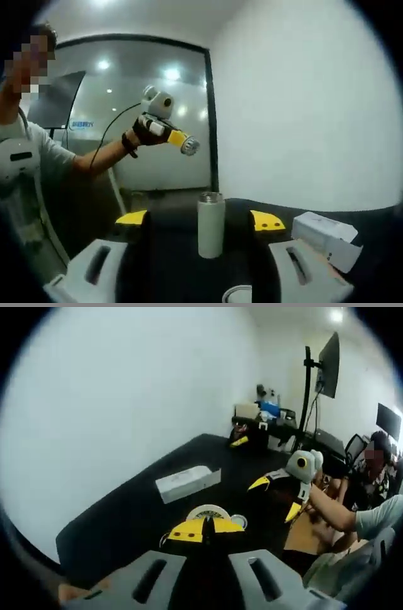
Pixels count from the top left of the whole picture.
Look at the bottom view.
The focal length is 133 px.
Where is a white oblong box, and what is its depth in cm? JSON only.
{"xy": [188, 483], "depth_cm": 45.6}
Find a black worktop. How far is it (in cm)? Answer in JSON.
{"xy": [126, 515], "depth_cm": 40.0}
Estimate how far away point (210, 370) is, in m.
0.83
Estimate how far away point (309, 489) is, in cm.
22.7
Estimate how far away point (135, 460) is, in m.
0.59
